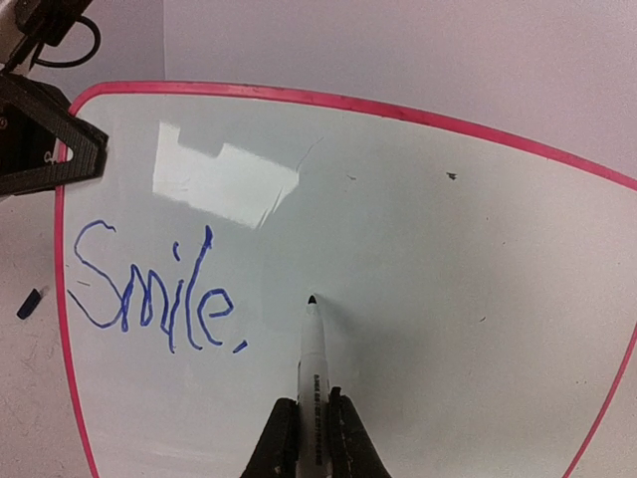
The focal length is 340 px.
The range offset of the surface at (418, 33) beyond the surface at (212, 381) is 276 millimetres.
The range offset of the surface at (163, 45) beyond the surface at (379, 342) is 547 millimetres.
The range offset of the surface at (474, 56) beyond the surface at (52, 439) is 192 millimetres.
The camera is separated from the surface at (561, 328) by 145 millimetres.
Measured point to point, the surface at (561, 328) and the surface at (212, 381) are 183 millimetres apart.
